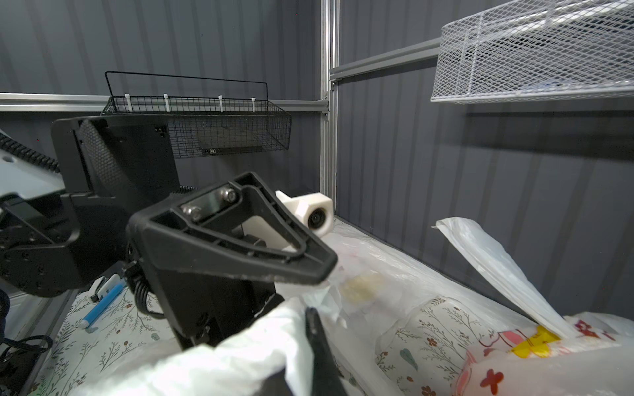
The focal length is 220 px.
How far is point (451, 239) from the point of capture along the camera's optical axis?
0.266 metres

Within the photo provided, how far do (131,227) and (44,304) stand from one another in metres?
0.599

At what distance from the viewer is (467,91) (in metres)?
0.344

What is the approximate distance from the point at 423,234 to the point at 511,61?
0.376 m

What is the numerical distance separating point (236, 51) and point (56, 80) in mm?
379

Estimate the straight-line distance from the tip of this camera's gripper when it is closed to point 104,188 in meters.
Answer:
0.146

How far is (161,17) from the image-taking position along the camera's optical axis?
50.7 cm

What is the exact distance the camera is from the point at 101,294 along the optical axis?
1.454 ft

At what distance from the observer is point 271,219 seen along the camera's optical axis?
104 mm

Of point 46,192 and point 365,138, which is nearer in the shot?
point 46,192

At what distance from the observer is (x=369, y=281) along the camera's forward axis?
489 millimetres

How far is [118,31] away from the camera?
0.474m

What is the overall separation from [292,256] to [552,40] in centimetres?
42.3

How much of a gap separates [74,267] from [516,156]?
58.9 centimetres

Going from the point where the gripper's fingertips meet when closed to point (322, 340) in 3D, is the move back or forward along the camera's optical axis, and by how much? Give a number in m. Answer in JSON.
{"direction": "back", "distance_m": 0.022}

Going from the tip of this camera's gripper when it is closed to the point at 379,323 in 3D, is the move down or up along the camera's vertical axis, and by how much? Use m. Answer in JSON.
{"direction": "down", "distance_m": 0.161}

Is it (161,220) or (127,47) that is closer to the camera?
(161,220)

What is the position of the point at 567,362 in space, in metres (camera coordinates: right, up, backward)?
(0.218, -0.132, -0.186)

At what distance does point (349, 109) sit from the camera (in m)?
0.734

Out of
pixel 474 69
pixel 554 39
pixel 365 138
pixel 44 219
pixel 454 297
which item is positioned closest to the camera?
pixel 44 219

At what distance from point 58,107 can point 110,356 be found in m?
0.449

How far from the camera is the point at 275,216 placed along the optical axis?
0.101 m

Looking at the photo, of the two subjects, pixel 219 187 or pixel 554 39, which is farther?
pixel 554 39

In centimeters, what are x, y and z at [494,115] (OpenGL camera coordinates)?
(34.6, 13.6, -40.9)

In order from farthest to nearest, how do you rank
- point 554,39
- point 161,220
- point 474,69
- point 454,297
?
point 454,297, point 474,69, point 554,39, point 161,220

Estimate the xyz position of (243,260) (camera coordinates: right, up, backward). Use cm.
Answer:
(-2.4, -2.3, -8.2)

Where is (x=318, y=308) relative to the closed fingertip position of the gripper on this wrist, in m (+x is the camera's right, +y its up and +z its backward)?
(0.004, 0.004, -0.001)
